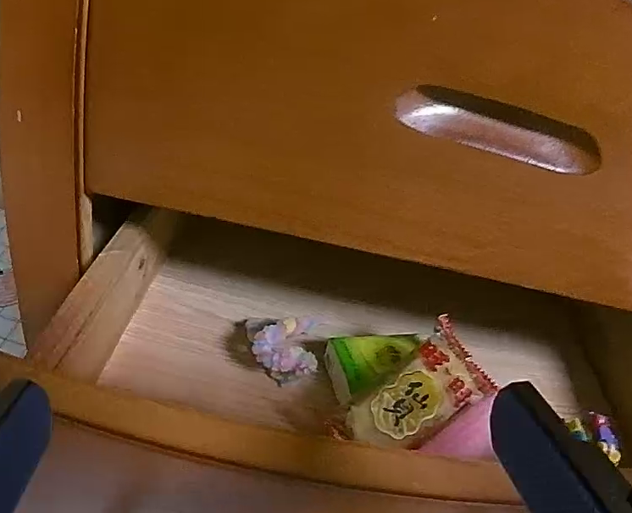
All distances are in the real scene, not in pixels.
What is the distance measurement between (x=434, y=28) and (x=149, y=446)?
0.184 meters

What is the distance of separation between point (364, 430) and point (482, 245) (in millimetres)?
108

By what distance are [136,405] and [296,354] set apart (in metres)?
0.171

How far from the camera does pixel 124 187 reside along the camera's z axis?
24.0cm

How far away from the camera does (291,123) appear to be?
21.9cm

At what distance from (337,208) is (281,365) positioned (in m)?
0.117

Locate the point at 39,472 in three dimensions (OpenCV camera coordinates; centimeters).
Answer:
(-10.1, 8.2, 16.2)

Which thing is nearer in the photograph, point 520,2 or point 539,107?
point 520,2

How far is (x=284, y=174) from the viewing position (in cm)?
23.2

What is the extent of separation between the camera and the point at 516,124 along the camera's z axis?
0.703 ft

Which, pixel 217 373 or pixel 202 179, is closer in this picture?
pixel 202 179

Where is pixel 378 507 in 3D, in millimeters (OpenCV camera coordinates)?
(21, 79, 150)

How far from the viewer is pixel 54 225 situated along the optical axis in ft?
0.809

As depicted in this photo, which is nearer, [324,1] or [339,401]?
[324,1]

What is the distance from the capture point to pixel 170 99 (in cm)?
21.5

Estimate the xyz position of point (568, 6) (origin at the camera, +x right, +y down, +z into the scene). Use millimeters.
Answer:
(107, -101, 179)

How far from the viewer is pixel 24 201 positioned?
0.787 ft

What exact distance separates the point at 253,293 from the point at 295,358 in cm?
7.1

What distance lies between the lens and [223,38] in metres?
0.200

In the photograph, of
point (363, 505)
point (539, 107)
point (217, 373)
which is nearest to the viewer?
point (363, 505)

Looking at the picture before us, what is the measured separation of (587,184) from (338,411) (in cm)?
18.0

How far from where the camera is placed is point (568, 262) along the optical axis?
0.798ft

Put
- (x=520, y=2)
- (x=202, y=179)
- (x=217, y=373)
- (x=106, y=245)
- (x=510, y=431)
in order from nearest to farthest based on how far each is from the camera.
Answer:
(x=510, y=431) < (x=520, y=2) < (x=202, y=179) < (x=106, y=245) < (x=217, y=373)
